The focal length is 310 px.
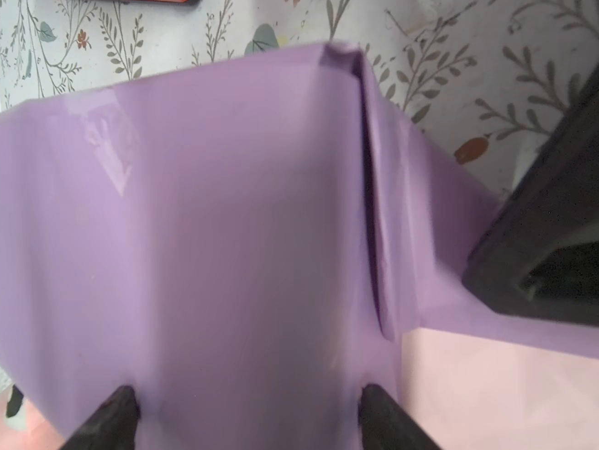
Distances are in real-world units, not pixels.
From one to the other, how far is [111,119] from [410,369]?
5.17 inches

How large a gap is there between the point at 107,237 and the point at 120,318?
0.078 ft

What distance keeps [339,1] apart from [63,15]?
22.8 cm

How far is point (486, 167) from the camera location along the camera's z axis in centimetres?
10.9

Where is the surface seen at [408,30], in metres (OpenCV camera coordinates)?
(0.037, -0.063, 0.114)

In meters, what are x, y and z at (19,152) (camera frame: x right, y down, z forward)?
(-0.103, -0.025, 0.099)

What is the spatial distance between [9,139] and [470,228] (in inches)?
6.59

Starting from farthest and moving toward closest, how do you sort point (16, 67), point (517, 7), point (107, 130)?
1. point (16, 67)
2. point (517, 7)
3. point (107, 130)

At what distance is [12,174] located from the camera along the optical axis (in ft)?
0.340

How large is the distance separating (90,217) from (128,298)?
27mm

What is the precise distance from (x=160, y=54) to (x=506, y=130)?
0.171m

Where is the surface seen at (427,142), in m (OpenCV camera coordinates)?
(0.043, -0.026, 0.114)

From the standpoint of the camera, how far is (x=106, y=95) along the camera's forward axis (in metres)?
0.078

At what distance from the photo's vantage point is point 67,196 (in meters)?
0.091

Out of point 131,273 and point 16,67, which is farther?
point 16,67

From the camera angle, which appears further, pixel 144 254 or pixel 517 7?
pixel 517 7

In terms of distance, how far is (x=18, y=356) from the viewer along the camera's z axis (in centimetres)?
12.2

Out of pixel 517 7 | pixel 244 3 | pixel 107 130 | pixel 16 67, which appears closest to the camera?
pixel 107 130

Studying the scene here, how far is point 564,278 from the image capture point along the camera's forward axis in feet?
0.293

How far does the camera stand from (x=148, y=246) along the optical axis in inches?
3.16

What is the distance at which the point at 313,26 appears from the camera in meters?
0.129

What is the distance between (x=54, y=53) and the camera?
0.737 ft

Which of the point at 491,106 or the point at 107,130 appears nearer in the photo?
the point at 107,130
